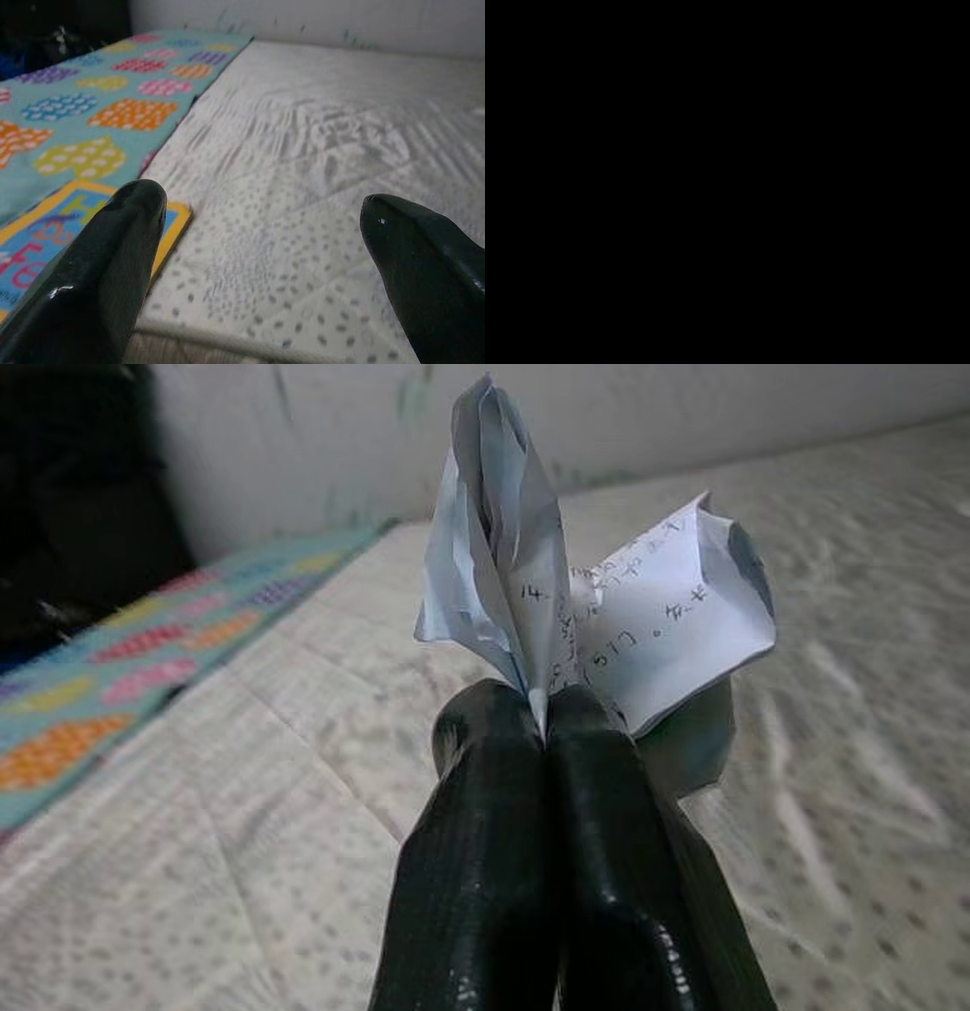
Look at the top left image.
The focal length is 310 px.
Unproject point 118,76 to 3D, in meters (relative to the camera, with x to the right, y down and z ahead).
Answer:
(-0.334, -0.273, 0.775)

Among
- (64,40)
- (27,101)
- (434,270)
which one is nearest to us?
(434,270)

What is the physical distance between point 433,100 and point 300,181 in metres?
0.56

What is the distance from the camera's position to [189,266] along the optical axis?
30.1 centimetres

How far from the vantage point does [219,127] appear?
0.57 m

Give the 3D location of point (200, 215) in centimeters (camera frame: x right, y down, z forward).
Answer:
(-5.8, 3.9, 36.6)

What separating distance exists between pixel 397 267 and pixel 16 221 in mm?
368

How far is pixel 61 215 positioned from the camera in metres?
0.33

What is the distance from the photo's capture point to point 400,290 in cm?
7.9

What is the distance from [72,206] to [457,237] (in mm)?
373

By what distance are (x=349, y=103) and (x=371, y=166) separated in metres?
0.29

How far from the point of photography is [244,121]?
0.60m

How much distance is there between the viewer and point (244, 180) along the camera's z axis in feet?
1.41

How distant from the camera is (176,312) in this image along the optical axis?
0.26 m

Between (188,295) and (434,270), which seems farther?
(188,295)

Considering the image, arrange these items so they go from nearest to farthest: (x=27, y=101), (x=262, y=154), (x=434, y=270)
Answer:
(x=434, y=270), (x=262, y=154), (x=27, y=101)

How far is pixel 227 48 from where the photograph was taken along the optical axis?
1104mm

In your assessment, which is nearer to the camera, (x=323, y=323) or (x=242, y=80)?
(x=323, y=323)

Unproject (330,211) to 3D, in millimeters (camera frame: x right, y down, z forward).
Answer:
(101, 36, 380)

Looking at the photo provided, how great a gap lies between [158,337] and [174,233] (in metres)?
0.11

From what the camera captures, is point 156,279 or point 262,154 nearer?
point 156,279

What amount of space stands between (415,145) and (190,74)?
1.931 ft

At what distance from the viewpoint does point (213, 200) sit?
15.41 inches
